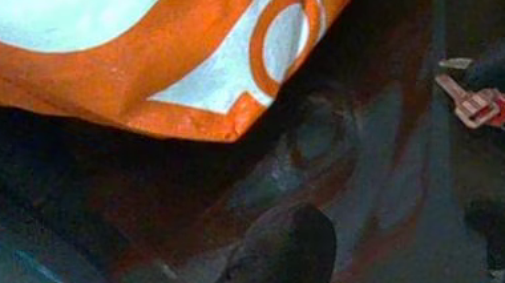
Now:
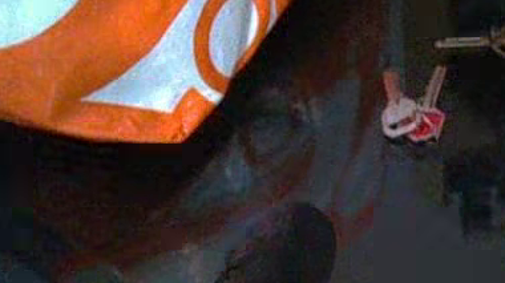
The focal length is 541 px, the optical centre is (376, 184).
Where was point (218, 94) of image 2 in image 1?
[269, 98]
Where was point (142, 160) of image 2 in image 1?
[198, 159]
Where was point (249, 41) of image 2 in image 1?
[299, 50]
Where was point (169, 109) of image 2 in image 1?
[224, 110]
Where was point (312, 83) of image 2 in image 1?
[358, 91]
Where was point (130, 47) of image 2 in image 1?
[193, 51]
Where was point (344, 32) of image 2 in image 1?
[390, 45]
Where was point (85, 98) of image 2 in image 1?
[151, 98]
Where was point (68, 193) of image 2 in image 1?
[129, 188]
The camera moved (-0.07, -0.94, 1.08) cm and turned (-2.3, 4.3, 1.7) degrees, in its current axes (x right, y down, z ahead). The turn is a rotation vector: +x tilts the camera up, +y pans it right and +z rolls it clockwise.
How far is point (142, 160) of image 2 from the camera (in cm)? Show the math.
Match in image 1: (198, 159)
Lens distortion: small
Corrected for the turn = (198, 159) rotated by (2.3, -4.3, -1.7) degrees = (150, 142)
Parallax in y = 142 − 160 = -18 px
Pixels from centre = 142 − 184 = -42 px
Depth = (focal length × move down − pixels from centre × move ahead) ÷ parallax = (541 × (-0.94) − (-42) × 1.08) ÷ (-18) = (-508.54 − (-45.36)) ÷ (-18) = -463.18 ÷ (-18) = 25.7 cm
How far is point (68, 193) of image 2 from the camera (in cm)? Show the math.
Match in image 1: (129, 188)
Lens distortion: small
Corrected for the turn = (129, 188) rotated by (2.3, -4.3, -1.7) degrees = (78, 174)
Parallax in y = 174 − 193 = -19 px
Pixels from centre = 174 − 184 = -10 px
Depth = (focal length × move down − pixels from centre × move ahead) ÷ parallax = (541 × (-0.94) − (-10) × 1.08) ÷ (-19) = (-508.54 − (-10.8)) ÷ (-19) = -497.74 ÷ (-19) = 26.2 cm
